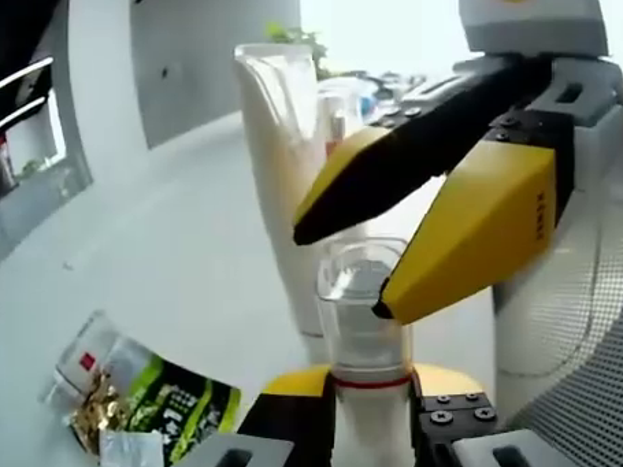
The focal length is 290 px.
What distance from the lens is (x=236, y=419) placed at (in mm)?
155

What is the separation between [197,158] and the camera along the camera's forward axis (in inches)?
28.05

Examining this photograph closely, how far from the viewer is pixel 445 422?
0.206 ft

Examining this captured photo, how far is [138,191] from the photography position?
0.58m

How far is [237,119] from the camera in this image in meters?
1.18

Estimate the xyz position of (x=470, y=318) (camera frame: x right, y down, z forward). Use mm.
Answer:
(119, 65, 190)

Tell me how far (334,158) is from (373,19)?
91.59 inches

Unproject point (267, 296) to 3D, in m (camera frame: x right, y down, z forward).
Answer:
(-0.039, 0.054, 0.248)

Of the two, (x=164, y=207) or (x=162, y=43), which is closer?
(x=164, y=207)

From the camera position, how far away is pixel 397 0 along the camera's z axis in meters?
1.58

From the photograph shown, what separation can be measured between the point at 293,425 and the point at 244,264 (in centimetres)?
23.3

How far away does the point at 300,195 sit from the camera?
0.12m

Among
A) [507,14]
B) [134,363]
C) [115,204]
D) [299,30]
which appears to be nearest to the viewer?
[507,14]

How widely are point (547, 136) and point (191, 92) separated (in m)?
3.03

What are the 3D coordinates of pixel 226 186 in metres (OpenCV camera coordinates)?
(-0.148, -0.080, 0.485)

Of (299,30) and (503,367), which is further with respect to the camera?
(299,30)

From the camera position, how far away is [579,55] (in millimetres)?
60

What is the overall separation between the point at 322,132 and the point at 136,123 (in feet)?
9.75

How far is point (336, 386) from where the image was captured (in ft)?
0.32

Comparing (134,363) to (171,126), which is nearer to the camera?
(134,363)

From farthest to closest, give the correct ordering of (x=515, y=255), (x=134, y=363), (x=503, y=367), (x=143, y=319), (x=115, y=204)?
1. (x=115, y=204)
2. (x=143, y=319)
3. (x=134, y=363)
4. (x=503, y=367)
5. (x=515, y=255)

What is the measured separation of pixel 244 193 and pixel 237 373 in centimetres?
30.9

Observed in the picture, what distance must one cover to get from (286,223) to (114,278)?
1.037ft
